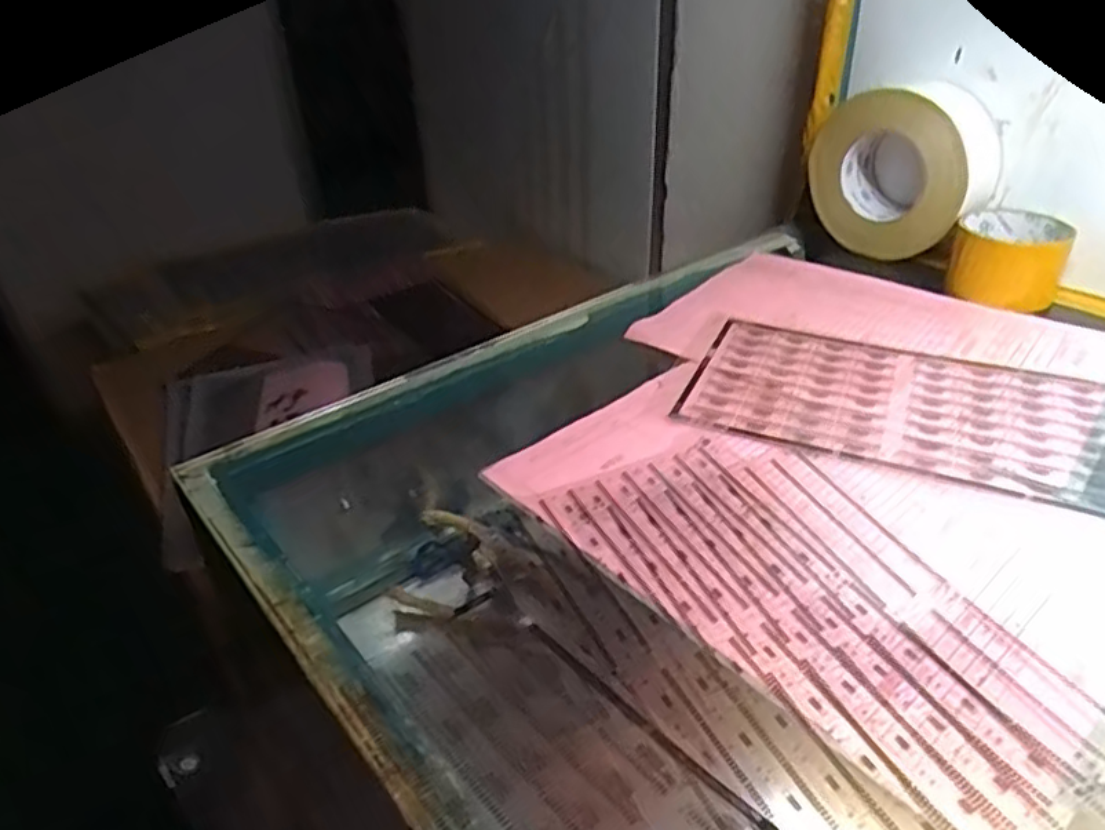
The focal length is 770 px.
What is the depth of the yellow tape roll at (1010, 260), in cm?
61.3
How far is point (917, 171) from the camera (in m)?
0.631
